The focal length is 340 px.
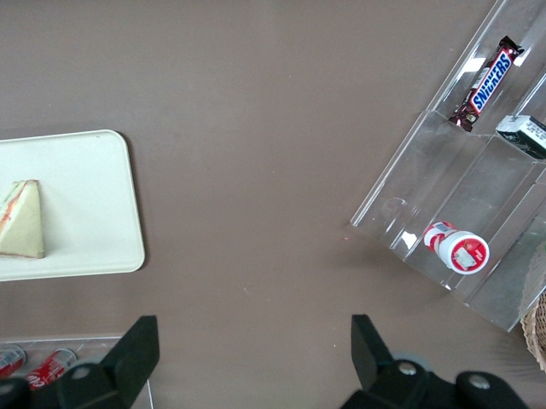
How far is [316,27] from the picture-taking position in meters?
0.541

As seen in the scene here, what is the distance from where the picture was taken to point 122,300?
64.8cm

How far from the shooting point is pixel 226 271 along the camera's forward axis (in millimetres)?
624

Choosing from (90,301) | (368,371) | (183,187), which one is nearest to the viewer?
(368,371)

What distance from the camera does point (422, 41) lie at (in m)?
0.533

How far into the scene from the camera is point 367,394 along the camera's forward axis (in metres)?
0.088

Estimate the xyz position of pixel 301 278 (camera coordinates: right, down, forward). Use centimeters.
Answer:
(4.2, 13.9, 61.7)

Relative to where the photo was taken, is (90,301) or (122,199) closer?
(122,199)

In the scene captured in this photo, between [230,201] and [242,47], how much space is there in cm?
25.7

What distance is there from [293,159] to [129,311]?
0.427m

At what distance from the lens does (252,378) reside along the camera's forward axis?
0.659 metres

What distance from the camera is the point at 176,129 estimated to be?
0.582 m

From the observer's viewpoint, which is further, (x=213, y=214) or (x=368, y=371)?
(x=213, y=214)

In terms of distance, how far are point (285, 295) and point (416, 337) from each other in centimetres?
25.1

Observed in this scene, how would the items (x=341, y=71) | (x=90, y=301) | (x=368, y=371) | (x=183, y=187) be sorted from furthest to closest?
(x=90, y=301) → (x=183, y=187) → (x=341, y=71) → (x=368, y=371)

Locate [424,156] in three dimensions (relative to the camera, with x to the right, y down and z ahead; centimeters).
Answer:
(24.1, -7.6, 56.1)

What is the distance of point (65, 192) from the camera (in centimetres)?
61.4

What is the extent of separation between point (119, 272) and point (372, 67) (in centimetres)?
57.3

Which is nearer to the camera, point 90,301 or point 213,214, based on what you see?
point 213,214

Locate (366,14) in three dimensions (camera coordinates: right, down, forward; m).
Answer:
(0.138, -0.294, 0.532)

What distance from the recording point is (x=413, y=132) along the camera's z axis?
1.813 ft

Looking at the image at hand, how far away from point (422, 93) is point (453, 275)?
1.001 feet

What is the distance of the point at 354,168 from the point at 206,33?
0.329 meters
